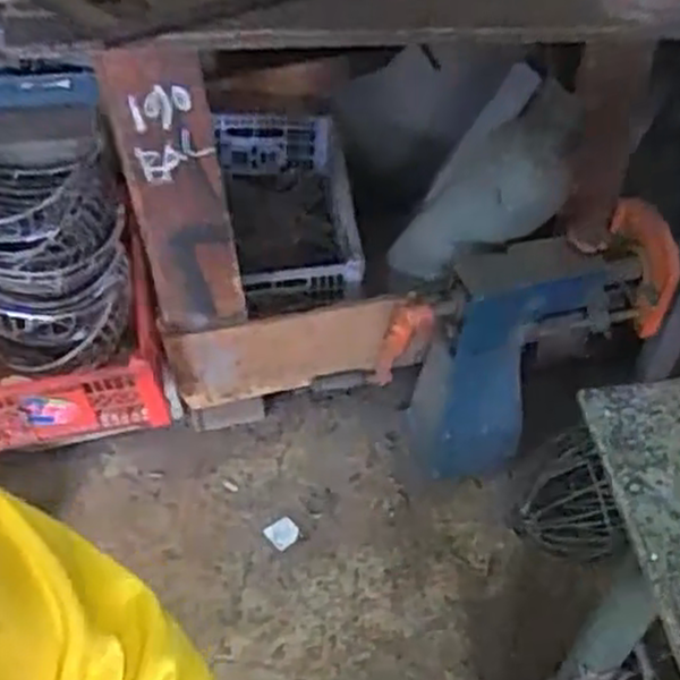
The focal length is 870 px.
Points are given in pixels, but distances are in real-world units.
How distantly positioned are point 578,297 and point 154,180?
655 mm

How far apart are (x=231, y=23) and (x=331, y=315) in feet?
1.798

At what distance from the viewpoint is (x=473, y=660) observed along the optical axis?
135.2 centimetres

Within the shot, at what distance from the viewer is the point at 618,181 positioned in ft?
5.118

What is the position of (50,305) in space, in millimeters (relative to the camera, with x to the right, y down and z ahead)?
(-438, -47, 1458)

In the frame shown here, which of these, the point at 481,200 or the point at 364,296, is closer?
the point at 481,200

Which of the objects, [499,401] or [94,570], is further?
[499,401]

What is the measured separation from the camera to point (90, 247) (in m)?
1.465

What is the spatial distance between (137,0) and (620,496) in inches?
35.04

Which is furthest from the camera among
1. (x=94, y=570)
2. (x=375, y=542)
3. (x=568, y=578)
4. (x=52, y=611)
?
(x=375, y=542)

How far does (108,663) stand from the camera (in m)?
0.281

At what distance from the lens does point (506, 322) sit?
1373 millimetres

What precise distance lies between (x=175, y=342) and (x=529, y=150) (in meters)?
0.645

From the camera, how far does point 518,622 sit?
4.566ft

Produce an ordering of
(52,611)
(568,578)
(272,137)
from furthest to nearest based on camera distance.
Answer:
(272,137) → (568,578) → (52,611)

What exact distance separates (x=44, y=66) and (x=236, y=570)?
0.908m

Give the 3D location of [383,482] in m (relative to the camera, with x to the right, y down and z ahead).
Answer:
(0.082, 0.261, 1.574)

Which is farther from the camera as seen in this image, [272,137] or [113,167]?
[272,137]

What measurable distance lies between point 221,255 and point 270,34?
1.217 feet

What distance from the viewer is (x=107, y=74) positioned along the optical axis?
3.767 ft

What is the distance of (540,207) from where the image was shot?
136.5cm

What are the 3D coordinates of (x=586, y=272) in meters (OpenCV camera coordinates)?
(0.395, -0.108, 1.358)

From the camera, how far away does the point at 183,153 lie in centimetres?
124.2
